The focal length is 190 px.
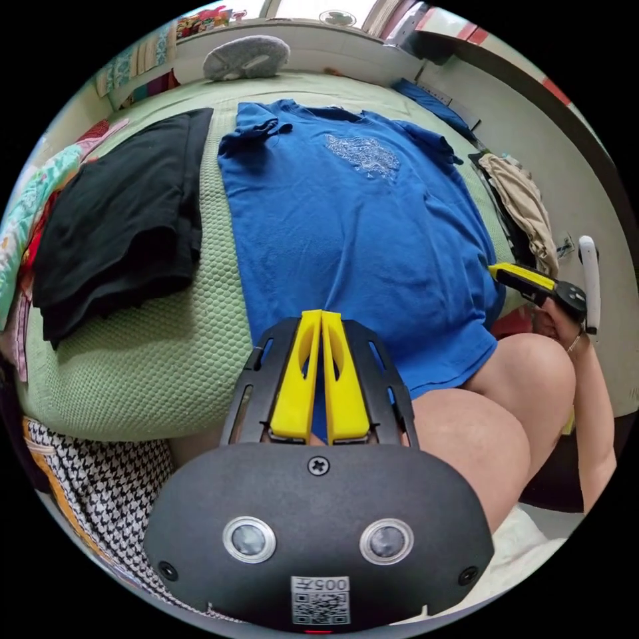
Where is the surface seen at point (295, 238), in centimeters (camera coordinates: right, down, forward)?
(-3.1, -9.9, 20.0)

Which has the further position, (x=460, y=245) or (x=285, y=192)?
(x=460, y=245)

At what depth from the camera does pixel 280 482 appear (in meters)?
0.042

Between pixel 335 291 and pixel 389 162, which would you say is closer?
pixel 335 291

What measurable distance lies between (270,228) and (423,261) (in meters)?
0.203

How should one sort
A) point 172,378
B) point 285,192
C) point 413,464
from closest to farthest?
1. point 413,464
2. point 172,378
3. point 285,192

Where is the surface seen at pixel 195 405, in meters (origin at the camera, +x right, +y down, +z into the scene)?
(-0.141, 0.089, 0.169)

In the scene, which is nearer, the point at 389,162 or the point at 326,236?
the point at 326,236

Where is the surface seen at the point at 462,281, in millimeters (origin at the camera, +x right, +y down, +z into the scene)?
(217, -68, 238)

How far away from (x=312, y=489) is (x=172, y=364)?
197mm

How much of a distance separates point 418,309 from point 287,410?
210 millimetres

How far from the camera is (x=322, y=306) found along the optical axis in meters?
0.201

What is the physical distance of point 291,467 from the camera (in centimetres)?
4.6

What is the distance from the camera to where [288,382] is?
79mm

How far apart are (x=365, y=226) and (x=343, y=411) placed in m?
0.226

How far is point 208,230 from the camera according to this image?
185 mm

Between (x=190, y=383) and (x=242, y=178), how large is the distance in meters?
0.265

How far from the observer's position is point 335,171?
22.8cm

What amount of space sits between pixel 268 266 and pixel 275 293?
0.104 feet

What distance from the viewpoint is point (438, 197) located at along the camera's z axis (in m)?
0.265

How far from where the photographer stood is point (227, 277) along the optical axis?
184 millimetres

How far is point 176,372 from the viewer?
0.161 meters

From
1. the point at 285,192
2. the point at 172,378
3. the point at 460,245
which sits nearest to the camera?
the point at 172,378
